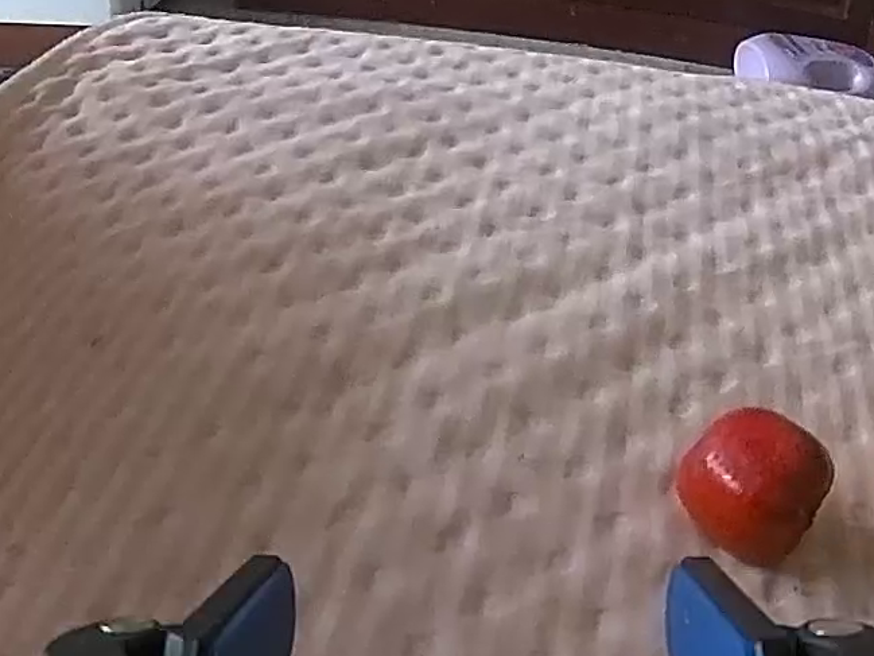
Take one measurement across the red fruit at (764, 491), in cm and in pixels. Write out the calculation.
Real size ≈ 3.3 cm
Opposite edges: (696, 440), (809, 525)
Size in the image = √((809 − 696)² + (525 − 440)²) = 141 px
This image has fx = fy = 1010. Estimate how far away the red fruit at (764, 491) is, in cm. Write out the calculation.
Distance from the camera = focal length × real size ÷ size in the image = 1010 × 3.3 ÷ 141 = 23.6 cm
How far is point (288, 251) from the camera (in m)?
0.312
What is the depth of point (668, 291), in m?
0.313
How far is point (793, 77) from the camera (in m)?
1.524
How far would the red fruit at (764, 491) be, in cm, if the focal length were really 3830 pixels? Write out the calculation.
Distance from the camera = focal length × real size ÷ size in the image = 3830 × 3.3 ÷ 141 = 89.6 cm
